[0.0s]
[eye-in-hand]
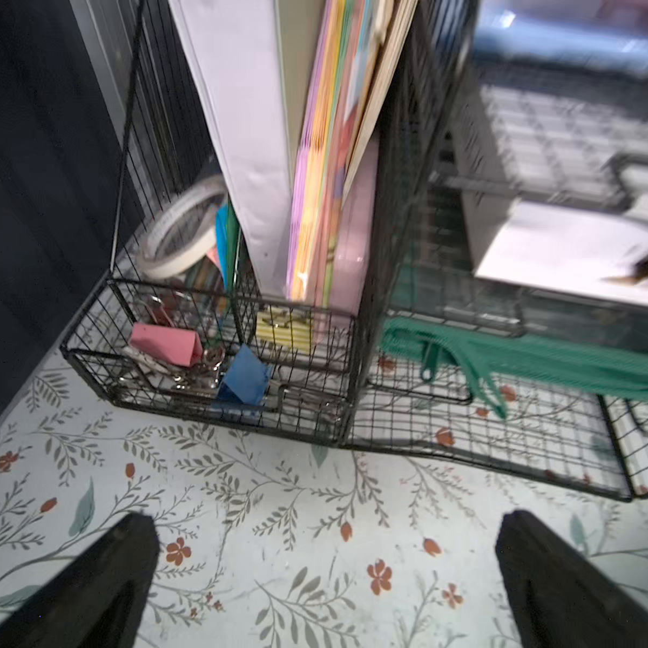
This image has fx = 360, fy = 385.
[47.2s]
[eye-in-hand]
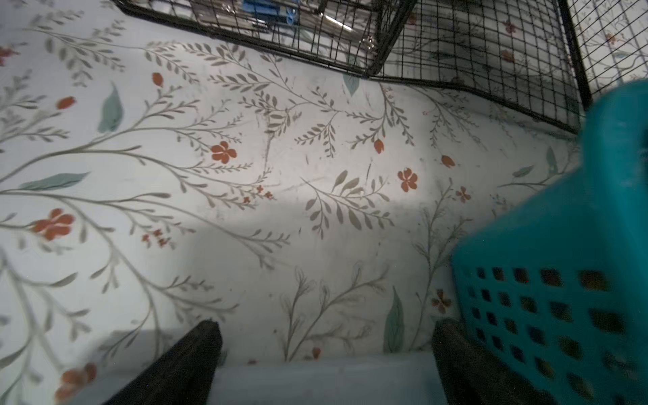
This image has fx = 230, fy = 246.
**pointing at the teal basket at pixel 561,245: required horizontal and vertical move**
Right by 7.9 cm, up by 4.2 cm.

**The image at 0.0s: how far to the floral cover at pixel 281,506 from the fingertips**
About 17.2 cm.

